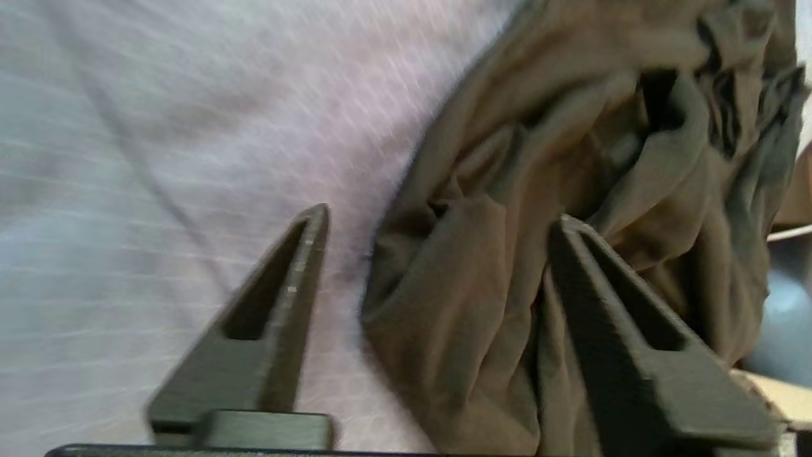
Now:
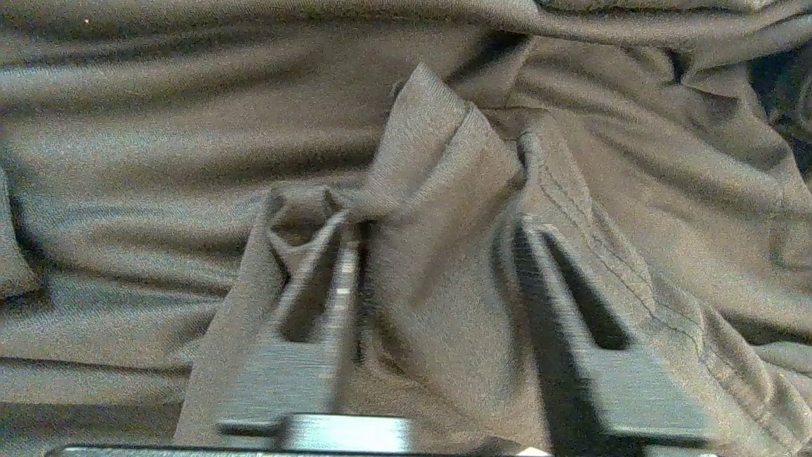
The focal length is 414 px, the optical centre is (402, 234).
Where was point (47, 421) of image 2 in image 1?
out of view
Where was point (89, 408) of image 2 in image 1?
out of view
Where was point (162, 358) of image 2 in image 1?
out of view
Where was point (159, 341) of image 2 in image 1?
out of view
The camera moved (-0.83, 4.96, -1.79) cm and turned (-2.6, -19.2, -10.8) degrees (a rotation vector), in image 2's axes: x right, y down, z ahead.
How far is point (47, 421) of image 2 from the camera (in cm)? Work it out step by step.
Same point in image 1: out of view, so can't triangulate
Depth by eye ≈ 12.1 cm
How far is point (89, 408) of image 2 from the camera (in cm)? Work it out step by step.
Same point in image 1: out of view, so can't triangulate
Depth by eye ≈ 12.2 cm
